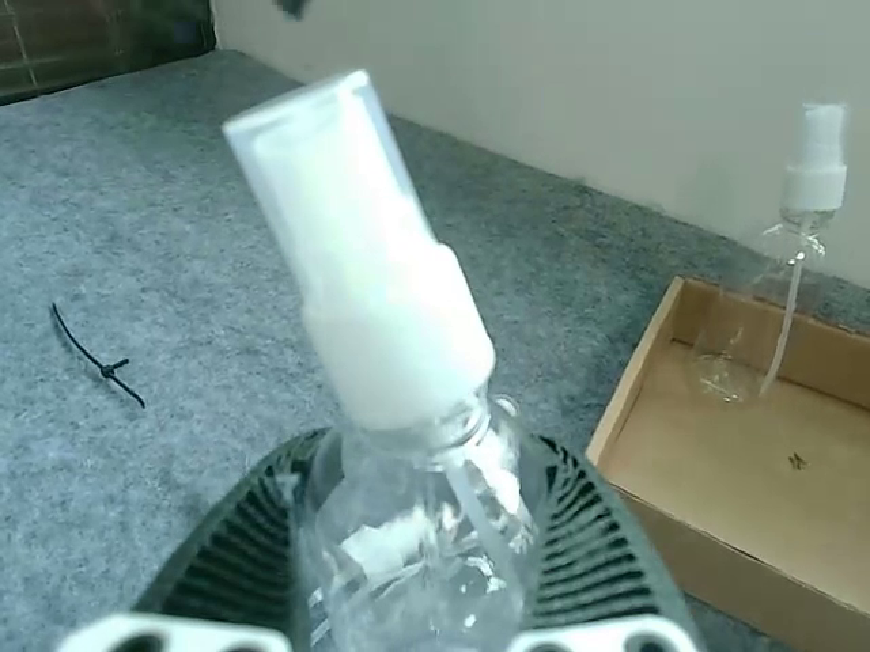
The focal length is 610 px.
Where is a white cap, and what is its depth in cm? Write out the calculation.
Position in the image: (817, 175)
Endpoints: (811, 209), (824, 105)
Span in the image = sqrt((824 - 811)**2 + (209 - 105)**2) = 105 px
Actual span ~ 4.0 cm
Depth = focal length * actual span / span in the image = 610 * 4.0 / 105 = 23.2 cm
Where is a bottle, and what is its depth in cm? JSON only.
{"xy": [741, 342], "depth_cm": 32.6}
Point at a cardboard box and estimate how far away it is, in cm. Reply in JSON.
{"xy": [748, 495], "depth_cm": 27.4}
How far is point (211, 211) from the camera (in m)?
0.435
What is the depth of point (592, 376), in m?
0.327
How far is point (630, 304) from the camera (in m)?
0.377
